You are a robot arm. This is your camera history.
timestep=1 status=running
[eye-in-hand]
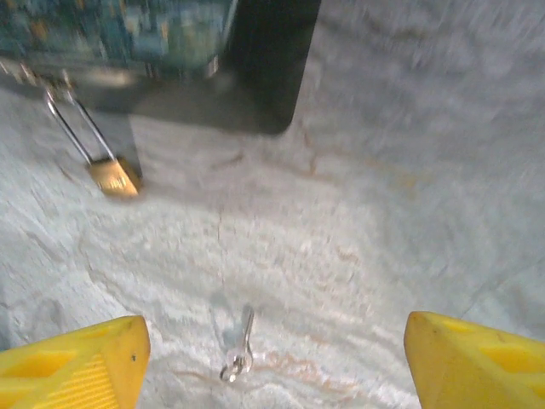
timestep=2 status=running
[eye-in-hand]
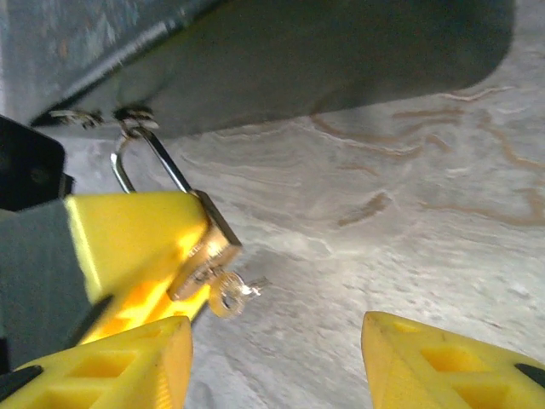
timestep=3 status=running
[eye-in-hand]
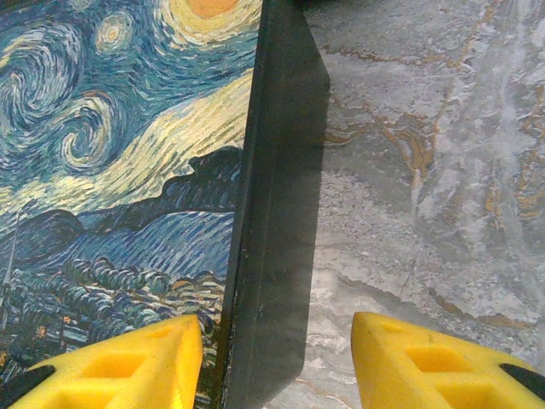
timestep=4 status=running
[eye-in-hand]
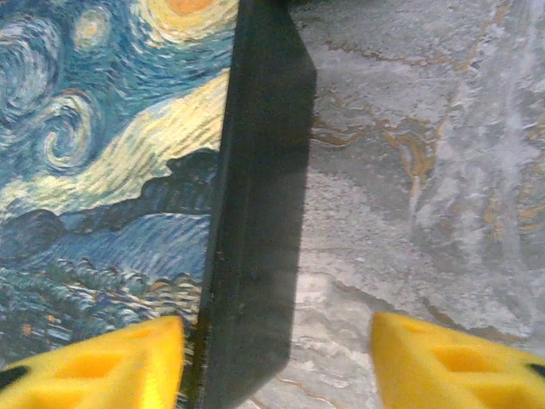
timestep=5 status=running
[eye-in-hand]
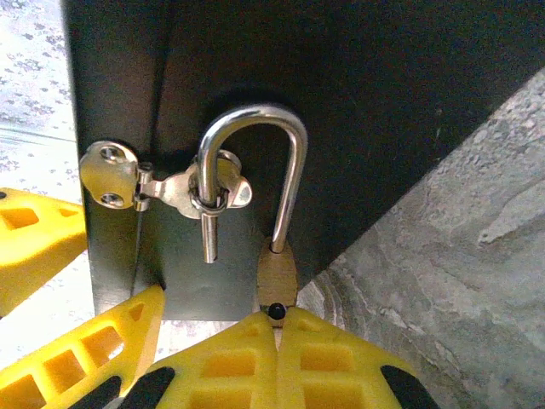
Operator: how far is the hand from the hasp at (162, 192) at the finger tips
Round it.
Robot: approx 0.05m
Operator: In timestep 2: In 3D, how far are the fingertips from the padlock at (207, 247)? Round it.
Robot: It measures 0.03m.
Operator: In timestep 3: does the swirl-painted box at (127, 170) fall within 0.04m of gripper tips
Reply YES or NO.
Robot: NO
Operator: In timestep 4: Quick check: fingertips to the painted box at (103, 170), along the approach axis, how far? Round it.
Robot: I'd say 0.04m.
